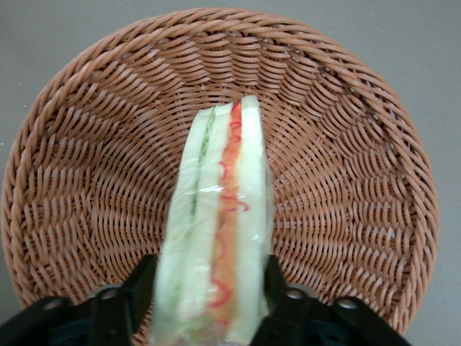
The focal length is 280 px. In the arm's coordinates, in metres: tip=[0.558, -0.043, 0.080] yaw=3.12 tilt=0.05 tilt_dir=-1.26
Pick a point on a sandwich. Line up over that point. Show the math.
Sandwich: at (217, 224)
Going straight down, the gripper lands at: (211, 266)
Gap right in the picture: about 0.005 m
Gap up in the picture: about 0.031 m
Picture right, in the arm's axes = (cos(yaw), sin(yaw)) = (cos(3.12), sin(3.12)) = (-1.000, 0.022)
Picture up, in the arm's axes = (-sin(yaw), cos(yaw)) = (-0.022, -1.000)
Move = gap right * picture right + gap up * picture up = 0.005 * (-1.000, 0.022) + 0.031 * (-0.022, -1.000) = (-0.006, -0.031) m
Target = tip + move = (0.558, -0.043) + (-0.006, -0.031) = (0.552, -0.074) m
Length of the move = sqrt((-0.006)^2 + (-0.031)^2) = 0.032 m
Lined up before moving (within 0.02 m)? 0.032 >= 0.02, so no
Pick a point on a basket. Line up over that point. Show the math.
Basket: at (345, 174)
Going straight down, the gripper lands at: (211, 266)
Gap right in the picture: about 0.101 m
Gap up in the picture: about 0.046 m
Picture right, in the arm's axes = (cos(yaw), sin(yaw)) = (cos(3.12), sin(3.12)) = (-1.000, 0.022)
Picture up, in the arm's axes = (-sin(yaw), cos(yaw)) = (-0.022, -1.000)
Move = gap right * picture right + gap up * picture up = 0.101 * (-1.000, 0.022) + 0.046 * (-0.022, -1.000) = (-0.102, -0.044) m
Target = tip + move = (0.558, -0.043) + (-0.102, -0.044) = (0.456, -0.087) m
Length of the move = sqrt((-0.102)^2 + (-0.044)^2) = 0.111 m
Lined up before moving (within 0.02 m)? 0.111 >= 0.02, so no
